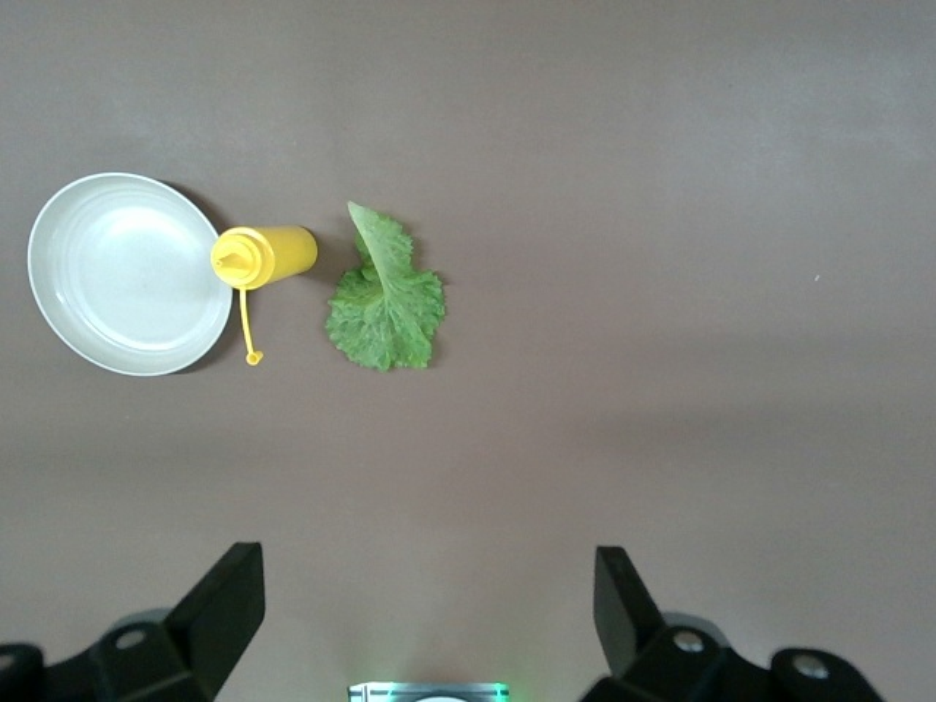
(1) Determine the displacement, expressed in the gripper frame, that brings the fingertips to the yellow plastic squeeze bottle near (252,256). Use cm. Format: JSON Use signs: + is right and up and forward.
Solution: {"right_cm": -14.9, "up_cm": 10.1, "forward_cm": 26.9}
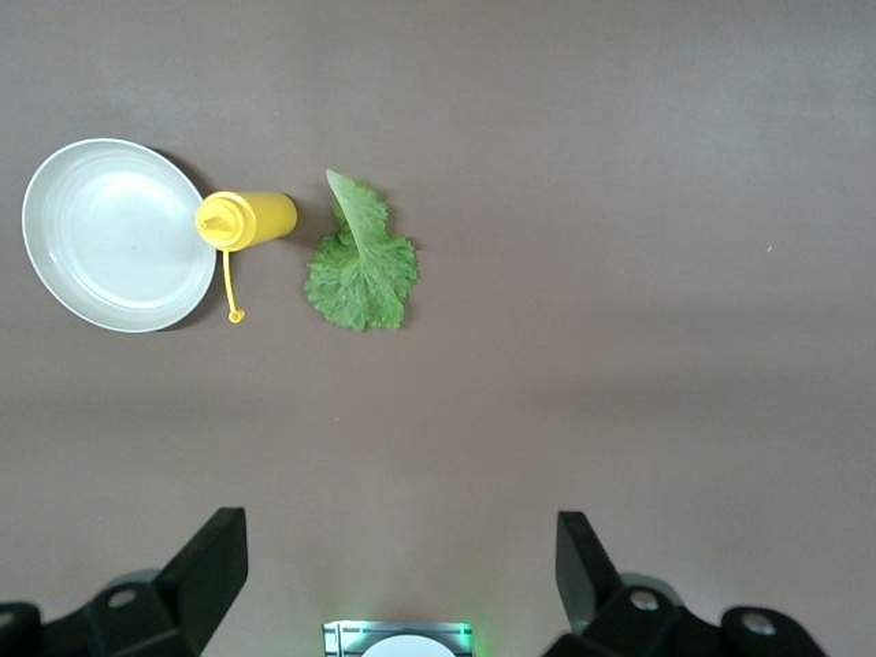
(2) Determine the displacement, expressed in the gripper frame, that brings the fingertips to the yellow plastic squeeze bottle near (233,219). Use cm. Format: JSON Use signs: + is right and up and forward.
Solution: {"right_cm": -14.8, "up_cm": 11.7, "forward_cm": 26.3}
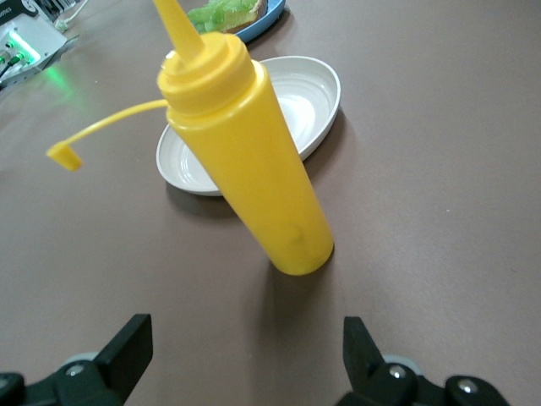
(3) Determine the displacement, expressed in the gripper frame, that brings the fingertips to the yellow plastic squeeze bottle near (224,112). Use cm. Format: JSON Use signs: + is right and up and forward.
Solution: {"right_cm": -0.8, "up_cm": 9.9, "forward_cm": -2.9}
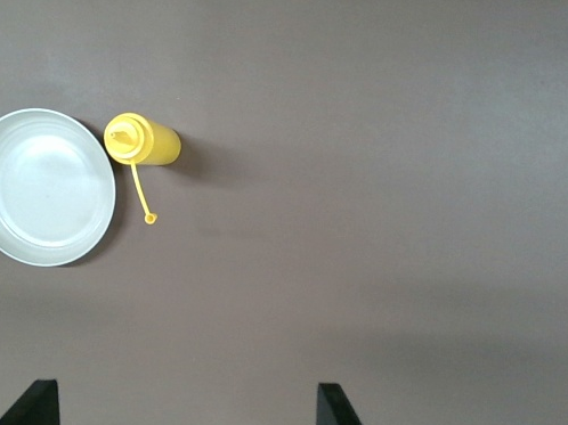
(4) Determine the displacement, expressed in the gripper frame, that brings the fingertips to the yellow plastic squeeze bottle near (135,139). Use cm. Format: JSON Positive means right and up and forward.
Solution: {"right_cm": -6.6, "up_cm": 11.6, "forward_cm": 25.9}
